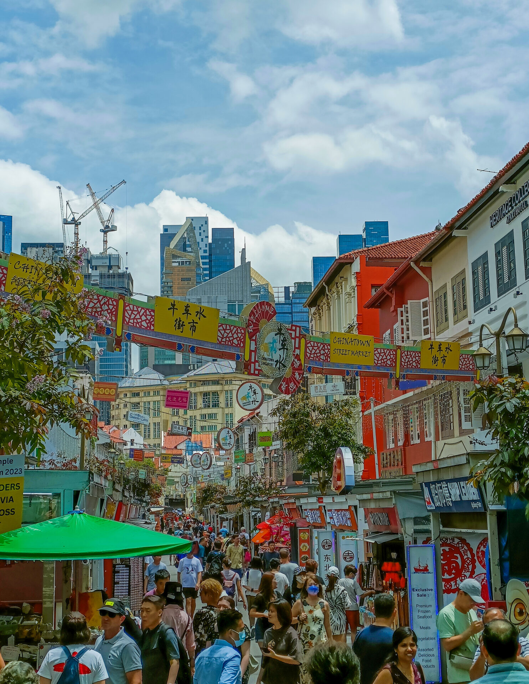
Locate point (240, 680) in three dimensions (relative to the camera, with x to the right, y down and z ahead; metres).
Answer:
(-0.19, 2.66, 6.52)

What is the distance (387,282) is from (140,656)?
29.9 meters

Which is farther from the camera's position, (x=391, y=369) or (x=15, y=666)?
(x=391, y=369)

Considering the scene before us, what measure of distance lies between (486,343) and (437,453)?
6.01 meters

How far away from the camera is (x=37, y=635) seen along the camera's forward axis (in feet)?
38.0

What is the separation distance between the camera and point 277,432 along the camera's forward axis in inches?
1874

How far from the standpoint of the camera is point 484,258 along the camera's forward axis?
25500mm

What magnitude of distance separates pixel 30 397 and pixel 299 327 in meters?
10.2

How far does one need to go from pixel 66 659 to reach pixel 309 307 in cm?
5314

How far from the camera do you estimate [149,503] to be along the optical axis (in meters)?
47.8

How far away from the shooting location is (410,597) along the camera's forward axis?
1177 cm

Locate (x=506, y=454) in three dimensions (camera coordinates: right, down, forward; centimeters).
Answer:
(292, 136, 1001)

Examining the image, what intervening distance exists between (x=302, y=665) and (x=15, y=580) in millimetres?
8686

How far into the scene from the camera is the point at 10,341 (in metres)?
9.78

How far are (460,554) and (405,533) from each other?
301 cm

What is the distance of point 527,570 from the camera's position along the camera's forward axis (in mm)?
11461

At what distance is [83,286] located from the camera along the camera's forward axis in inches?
548

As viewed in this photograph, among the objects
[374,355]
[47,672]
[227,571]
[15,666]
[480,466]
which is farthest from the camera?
[374,355]

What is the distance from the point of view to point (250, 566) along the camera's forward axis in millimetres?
16875

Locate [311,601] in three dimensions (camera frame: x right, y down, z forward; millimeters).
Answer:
(594, 3287, 10516)

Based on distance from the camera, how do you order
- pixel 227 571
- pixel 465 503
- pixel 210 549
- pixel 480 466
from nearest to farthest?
1. pixel 480 466
2. pixel 465 503
3. pixel 227 571
4. pixel 210 549

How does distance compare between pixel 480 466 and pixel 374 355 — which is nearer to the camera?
pixel 480 466

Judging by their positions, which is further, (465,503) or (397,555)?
(397,555)
